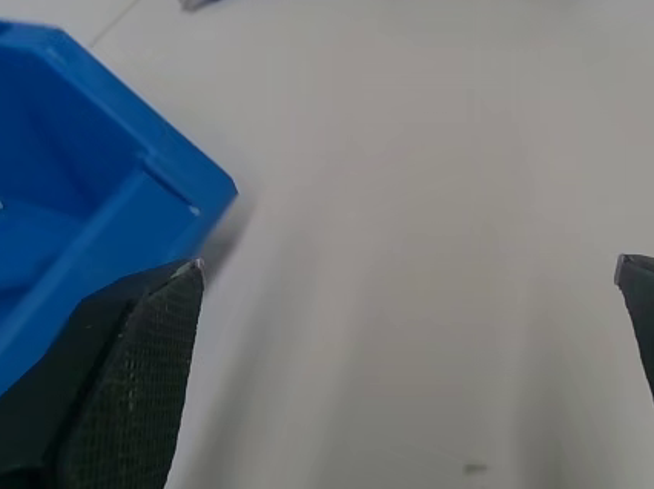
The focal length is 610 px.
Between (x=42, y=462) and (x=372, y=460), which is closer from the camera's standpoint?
(x=42, y=462)

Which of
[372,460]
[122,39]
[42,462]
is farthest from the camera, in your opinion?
[122,39]

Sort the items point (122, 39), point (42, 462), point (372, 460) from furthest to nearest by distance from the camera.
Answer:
point (122, 39), point (372, 460), point (42, 462)

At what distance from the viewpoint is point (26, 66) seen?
163 millimetres

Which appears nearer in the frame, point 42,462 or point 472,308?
point 42,462

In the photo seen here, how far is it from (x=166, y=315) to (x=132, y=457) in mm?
20

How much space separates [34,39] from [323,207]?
9.9cm

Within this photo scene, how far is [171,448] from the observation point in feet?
0.286

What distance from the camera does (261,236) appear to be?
0.207 m

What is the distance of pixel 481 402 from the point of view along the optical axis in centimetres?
16.0

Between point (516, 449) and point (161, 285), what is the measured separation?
0.348 feet

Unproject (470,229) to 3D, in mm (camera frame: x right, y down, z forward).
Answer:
(46, -5, 193)

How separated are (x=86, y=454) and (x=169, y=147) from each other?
11.9 centimetres

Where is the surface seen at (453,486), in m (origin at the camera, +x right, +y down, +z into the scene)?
(0.032, 0.060, 0.150)

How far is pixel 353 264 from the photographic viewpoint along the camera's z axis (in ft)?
0.638

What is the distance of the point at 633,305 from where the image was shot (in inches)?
3.75

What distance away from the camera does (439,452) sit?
0.156 metres

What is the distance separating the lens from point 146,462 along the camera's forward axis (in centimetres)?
7.7

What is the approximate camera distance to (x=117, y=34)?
294 mm

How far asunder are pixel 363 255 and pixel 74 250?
0.085m

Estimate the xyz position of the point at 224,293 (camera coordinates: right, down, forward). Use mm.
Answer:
(-32, 15, 196)

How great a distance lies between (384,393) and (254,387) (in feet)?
0.124

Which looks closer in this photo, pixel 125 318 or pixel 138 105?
pixel 125 318
